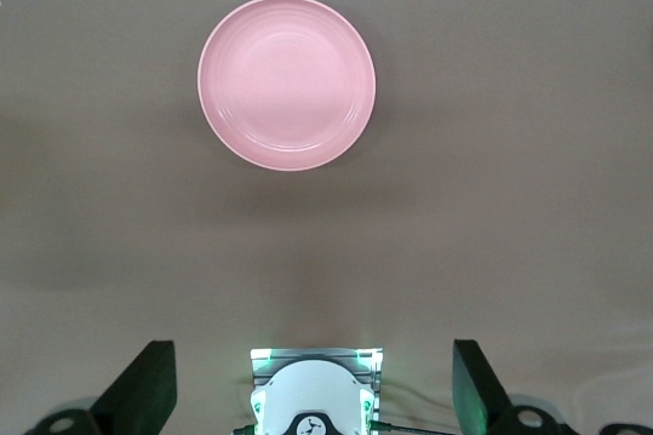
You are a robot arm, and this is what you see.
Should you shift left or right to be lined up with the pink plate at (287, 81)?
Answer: left
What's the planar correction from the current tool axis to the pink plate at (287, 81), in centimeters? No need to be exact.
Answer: 6 cm to the left and 13 cm up
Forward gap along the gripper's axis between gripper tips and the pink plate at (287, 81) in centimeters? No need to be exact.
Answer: 40 cm
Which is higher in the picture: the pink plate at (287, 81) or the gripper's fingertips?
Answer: the pink plate at (287, 81)
